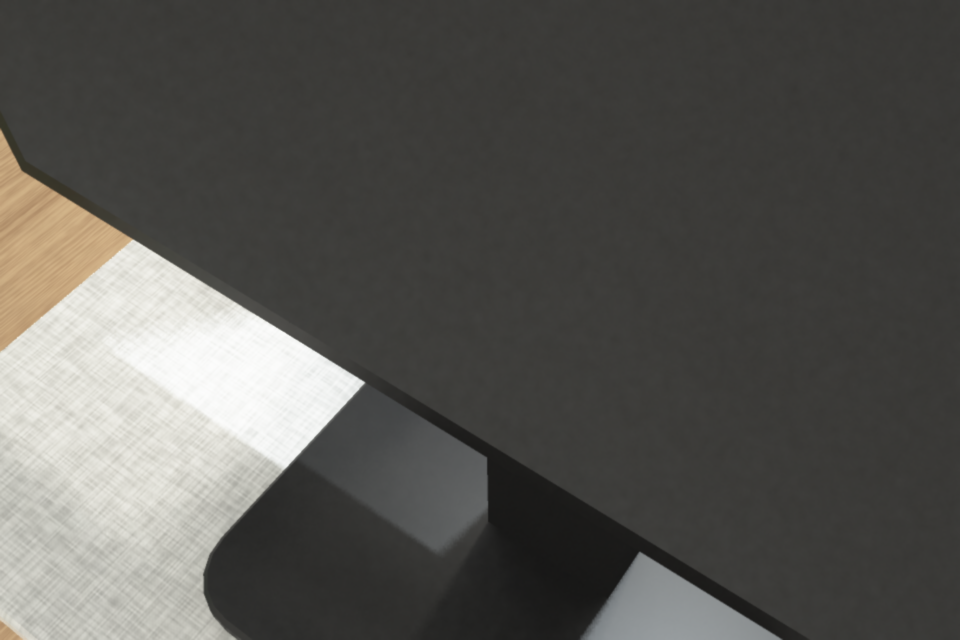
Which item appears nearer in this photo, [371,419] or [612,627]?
[612,627]

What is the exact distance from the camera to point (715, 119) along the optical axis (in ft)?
0.62

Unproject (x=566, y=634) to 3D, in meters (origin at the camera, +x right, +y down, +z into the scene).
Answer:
(0.032, 0.115, 0.385)

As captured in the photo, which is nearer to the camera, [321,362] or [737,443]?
[737,443]

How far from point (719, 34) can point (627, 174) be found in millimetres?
43

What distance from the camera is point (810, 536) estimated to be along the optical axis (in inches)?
10.35

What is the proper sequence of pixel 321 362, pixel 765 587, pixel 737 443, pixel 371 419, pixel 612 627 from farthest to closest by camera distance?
pixel 321 362 → pixel 371 419 → pixel 612 627 → pixel 765 587 → pixel 737 443

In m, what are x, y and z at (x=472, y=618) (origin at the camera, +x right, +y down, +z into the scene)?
(-0.003, 0.111, 0.389)

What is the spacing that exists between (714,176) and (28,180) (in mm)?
1396

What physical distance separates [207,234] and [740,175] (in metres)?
0.22

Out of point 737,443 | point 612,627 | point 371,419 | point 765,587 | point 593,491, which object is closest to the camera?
point 737,443

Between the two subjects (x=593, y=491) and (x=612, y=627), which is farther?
(x=612, y=627)

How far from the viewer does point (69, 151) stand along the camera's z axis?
15.20 inches

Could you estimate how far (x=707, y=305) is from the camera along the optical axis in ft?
0.74

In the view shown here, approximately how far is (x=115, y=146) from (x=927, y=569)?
28.1 centimetres

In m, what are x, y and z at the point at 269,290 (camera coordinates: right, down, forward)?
(-0.073, -0.010, 0.362)

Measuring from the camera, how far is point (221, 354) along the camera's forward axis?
0.48 metres

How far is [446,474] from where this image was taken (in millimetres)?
426

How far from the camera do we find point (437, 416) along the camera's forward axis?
1.149 feet

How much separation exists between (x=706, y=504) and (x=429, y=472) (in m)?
0.17

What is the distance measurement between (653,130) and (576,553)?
0.717 feet

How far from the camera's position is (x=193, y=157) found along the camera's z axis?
0.33 metres

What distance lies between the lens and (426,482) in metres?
0.42
